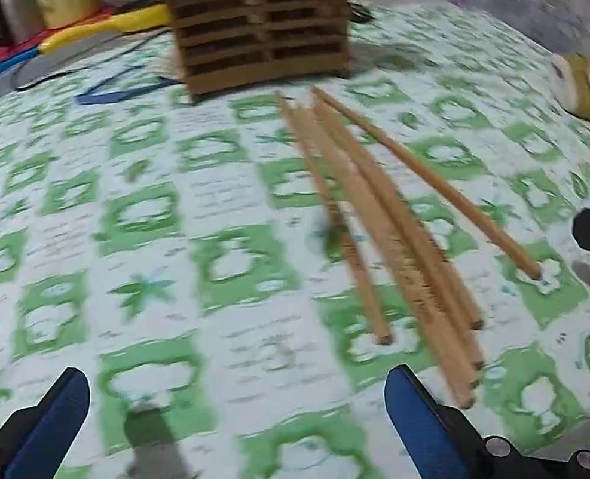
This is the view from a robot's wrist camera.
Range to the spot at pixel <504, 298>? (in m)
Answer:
0.148 metres
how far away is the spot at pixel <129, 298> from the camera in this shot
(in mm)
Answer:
149 millimetres
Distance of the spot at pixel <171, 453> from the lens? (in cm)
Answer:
10.4 centimetres
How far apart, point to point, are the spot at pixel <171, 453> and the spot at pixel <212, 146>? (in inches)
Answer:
7.2 inches
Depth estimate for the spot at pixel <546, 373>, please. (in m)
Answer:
0.121 metres
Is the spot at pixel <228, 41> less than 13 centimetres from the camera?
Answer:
Nope
